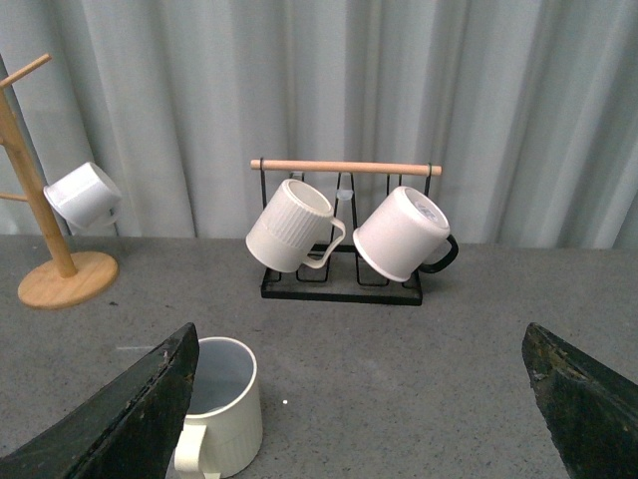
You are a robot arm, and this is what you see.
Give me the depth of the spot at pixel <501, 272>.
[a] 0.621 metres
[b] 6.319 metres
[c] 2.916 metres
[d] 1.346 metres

[a] 0.621 metres

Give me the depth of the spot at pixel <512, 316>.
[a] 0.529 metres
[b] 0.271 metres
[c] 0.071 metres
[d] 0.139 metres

[a] 0.529 metres

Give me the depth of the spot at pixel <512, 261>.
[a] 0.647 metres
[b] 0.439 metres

[a] 0.647 metres

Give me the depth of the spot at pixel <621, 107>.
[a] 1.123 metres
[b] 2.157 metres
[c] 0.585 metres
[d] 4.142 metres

[c] 0.585 metres

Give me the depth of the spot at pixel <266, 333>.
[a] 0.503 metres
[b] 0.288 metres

[a] 0.503 metres

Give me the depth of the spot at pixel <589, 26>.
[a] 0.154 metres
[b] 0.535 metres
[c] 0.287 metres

[b] 0.535 metres

